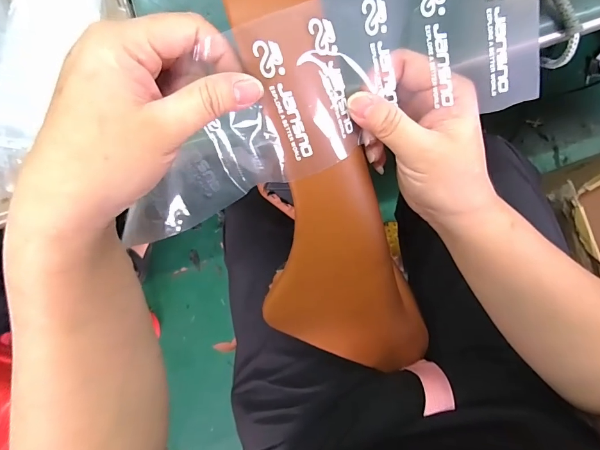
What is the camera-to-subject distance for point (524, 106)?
975 millimetres

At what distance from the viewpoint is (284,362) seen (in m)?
0.424

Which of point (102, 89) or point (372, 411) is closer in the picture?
point (102, 89)

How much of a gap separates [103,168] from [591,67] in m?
1.289

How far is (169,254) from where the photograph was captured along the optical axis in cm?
115.4

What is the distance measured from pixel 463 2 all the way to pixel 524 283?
182 mm

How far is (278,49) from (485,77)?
11.9 centimetres

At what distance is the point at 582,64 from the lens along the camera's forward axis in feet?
3.123

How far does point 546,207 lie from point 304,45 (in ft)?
1.265

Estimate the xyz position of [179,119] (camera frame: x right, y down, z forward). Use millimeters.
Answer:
(-58, -52, 169)

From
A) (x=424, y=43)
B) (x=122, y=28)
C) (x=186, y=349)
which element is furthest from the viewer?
(x=186, y=349)

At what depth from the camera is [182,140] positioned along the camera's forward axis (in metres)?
0.176

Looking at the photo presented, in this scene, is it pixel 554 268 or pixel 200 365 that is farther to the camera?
pixel 200 365

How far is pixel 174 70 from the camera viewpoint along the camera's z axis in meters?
0.184

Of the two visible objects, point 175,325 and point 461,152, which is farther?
point 175,325

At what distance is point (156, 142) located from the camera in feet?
0.547

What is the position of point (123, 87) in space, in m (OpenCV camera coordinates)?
(-0.078, -0.061, 0.154)

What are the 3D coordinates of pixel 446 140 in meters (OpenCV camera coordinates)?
(0.086, -0.050, 0.204)

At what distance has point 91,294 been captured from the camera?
19.4 centimetres

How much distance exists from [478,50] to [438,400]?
0.285 metres

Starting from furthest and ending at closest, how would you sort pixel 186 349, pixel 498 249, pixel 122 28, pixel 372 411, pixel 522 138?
pixel 186 349
pixel 522 138
pixel 372 411
pixel 498 249
pixel 122 28

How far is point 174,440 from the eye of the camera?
1139 mm

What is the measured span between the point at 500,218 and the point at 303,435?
310mm
